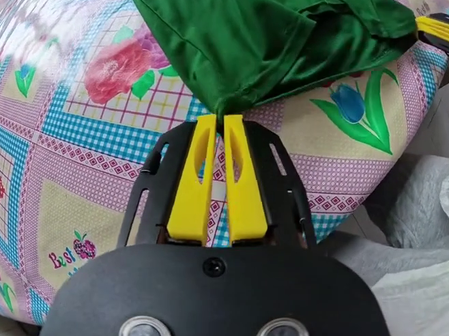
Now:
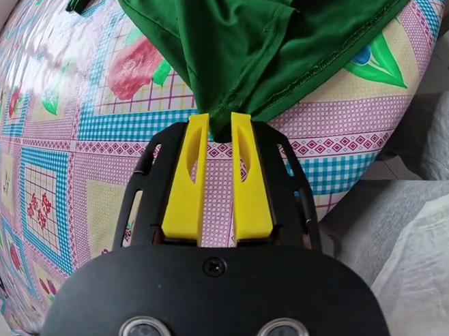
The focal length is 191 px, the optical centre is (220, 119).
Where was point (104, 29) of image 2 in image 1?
[95, 18]
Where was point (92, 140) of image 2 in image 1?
[56, 138]
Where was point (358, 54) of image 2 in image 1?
[351, 109]
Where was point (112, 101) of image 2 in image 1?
[84, 101]
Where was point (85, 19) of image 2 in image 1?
[80, 1]
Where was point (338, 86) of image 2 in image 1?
[326, 140]
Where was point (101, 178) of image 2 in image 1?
[58, 180]
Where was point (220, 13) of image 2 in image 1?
moved
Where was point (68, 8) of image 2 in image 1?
out of view
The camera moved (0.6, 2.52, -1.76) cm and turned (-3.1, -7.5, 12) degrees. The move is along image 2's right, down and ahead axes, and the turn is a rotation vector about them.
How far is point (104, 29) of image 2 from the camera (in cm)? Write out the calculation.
Match in image 1: (95, 18)
Lens distortion: too large to triangulate
Depth by eye ≈ 30.2 cm
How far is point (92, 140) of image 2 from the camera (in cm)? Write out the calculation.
Match in image 1: (56, 138)
Lens distortion: too large to triangulate
Depth by eye ≈ 25.2 cm
